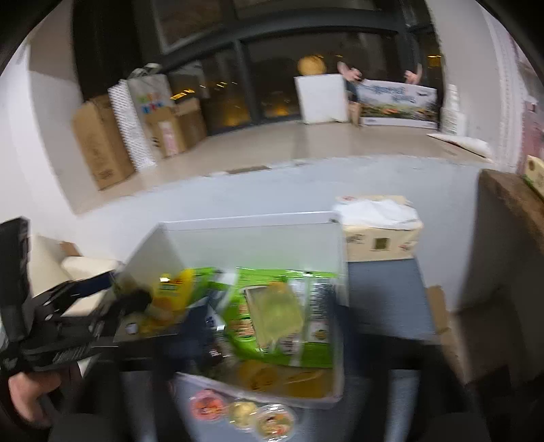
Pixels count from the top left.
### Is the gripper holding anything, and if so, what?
The gripper's blurry dark fingers don't appear to be holding anything.

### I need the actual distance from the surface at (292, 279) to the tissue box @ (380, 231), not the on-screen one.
14.9 cm

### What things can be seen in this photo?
A clear bin, green and yellow packages, round lids or tins, a tissue box, cardboard boxes, a white bottle, a window, a hand and a black device.

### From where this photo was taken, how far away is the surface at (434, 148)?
35.3 cm

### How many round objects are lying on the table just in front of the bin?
There are three round objects in front of the bin.

